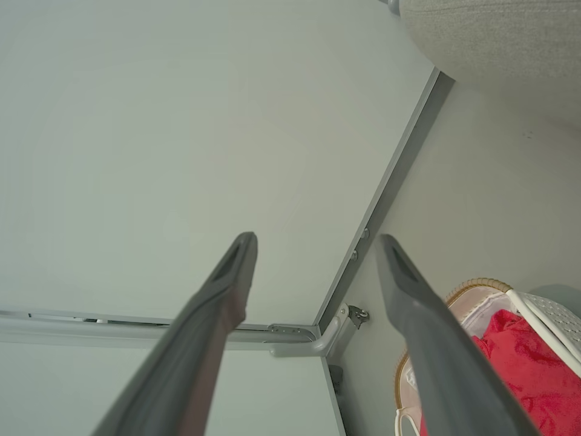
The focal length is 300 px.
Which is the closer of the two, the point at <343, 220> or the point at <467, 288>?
The point at <467, 288>
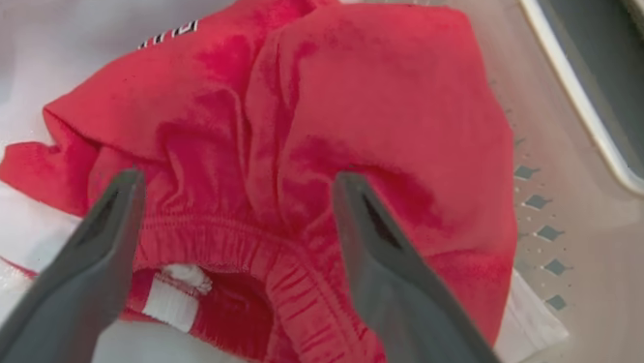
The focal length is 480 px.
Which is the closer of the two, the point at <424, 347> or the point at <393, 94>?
The point at <424, 347>
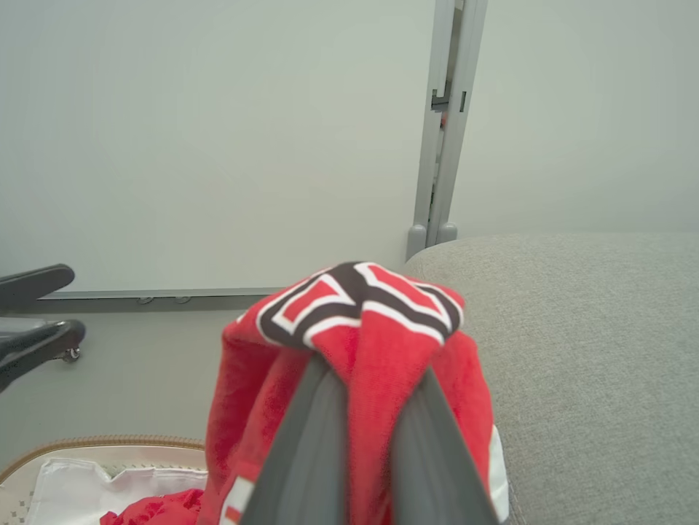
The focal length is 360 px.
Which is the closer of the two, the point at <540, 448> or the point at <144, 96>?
The point at <540, 448>
